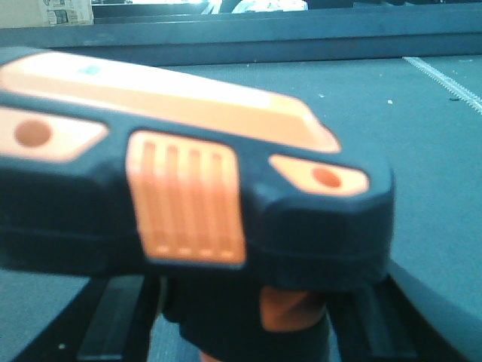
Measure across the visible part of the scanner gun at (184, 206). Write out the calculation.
True size: about 6.0 cm
Edges: (165, 317), (207, 80)
Apparent size = sqrt((207 - 165)^2 + (317 - 80)^2) = 241 px
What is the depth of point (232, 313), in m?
0.086
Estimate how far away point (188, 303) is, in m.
0.088
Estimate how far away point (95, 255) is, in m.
0.061
